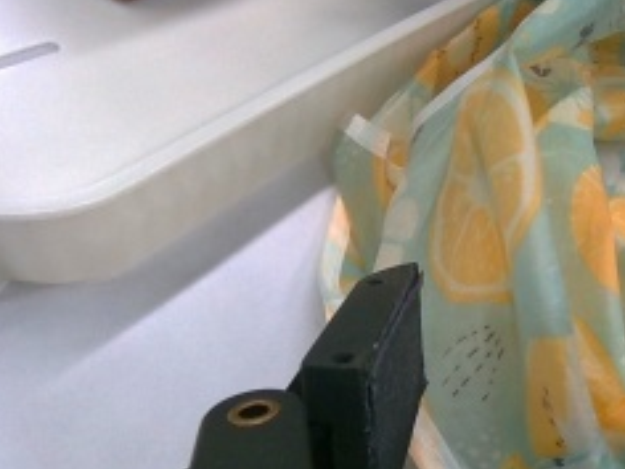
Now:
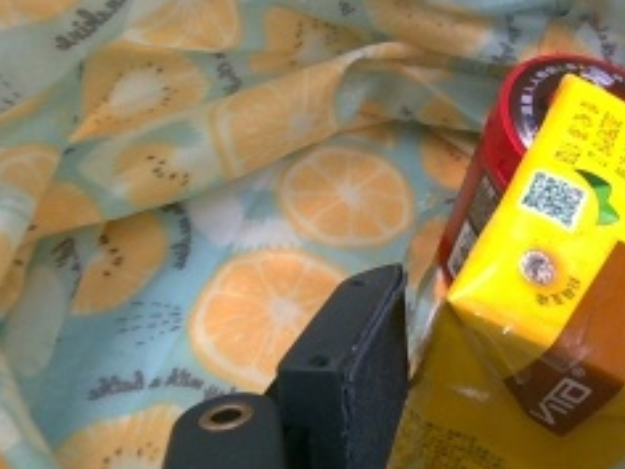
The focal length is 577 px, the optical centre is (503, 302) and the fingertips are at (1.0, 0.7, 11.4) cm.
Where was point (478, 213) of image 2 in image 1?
out of view
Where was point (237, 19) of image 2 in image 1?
out of view
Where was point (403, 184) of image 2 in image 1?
out of view
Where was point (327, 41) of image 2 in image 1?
out of view
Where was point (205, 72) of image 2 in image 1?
[620, 59]
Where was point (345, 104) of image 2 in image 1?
out of view
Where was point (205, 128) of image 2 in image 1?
out of view
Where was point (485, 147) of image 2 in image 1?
out of view
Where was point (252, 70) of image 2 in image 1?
out of view
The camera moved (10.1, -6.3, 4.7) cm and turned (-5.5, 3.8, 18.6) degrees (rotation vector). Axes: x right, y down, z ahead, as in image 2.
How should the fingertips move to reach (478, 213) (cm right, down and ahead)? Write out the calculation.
In image 1: out of view, so can't triangulate
Depth ≈ 17.6 cm
Right of the camera = (x - centre x) × depth / focal length = (478 - 503) × 17.6 / 577 = -0.8 cm
Down from the camera = (y - centre y) × depth / focal length = (213 - 302) × 17.6 / 577 = -2.7 cm
From the fingertips = (right, down, depth) - fingertips = (-0.8, -2.7, 17.6) - (1.0, 0.7, 11.4) = (-1.8, -3.4, 6.2) cm
If I closed now, would that point be between the fingertips? no
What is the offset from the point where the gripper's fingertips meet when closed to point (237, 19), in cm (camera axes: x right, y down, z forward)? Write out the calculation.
In image 1: out of view, so can't triangulate
Depth ≈ 19.2 cm
Right of the camera = (x - centre x) × depth / focal length = (237 - 503) × 19.2 / 577 = -8.9 cm
Down from the camera = (y - centre y) × depth / focal length = (19 - 302) × 19.2 / 577 = -9.4 cm
From the fingertips = (right, down, depth) - fingertips = (-8.9, -9.4, 19.2) - (1.0, 0.7, 11.4) = (-9.9, -10.1, 7.8) cm
If I closed now, would that point be between the fingertips? no
